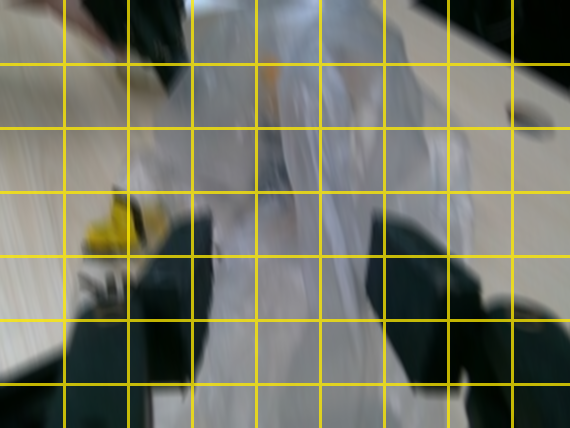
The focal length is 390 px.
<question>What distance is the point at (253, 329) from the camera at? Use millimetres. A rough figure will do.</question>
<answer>235</answer>
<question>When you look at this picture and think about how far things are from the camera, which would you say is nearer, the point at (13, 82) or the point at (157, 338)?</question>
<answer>point at (157, 338)</answer>
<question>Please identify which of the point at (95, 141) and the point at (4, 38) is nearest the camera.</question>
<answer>point at (95, 141)</answer>
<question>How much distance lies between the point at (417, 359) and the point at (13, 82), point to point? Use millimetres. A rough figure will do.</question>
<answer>441</answer>
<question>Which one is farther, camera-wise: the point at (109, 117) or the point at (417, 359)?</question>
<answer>point at (109, 117)</answer>
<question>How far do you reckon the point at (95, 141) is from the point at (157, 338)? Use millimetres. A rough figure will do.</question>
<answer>306</answer>
